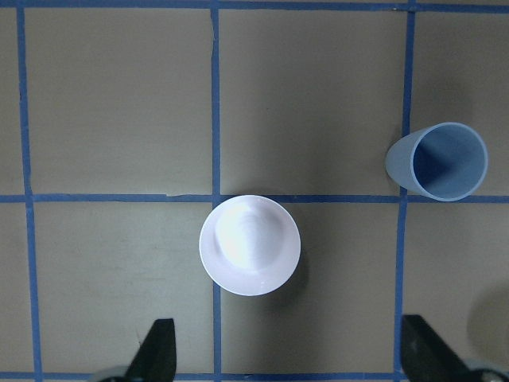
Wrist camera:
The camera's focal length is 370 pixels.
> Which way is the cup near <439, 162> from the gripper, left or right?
right
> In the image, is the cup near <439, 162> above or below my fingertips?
above
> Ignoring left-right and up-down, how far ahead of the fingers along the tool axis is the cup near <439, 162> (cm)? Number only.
29.1
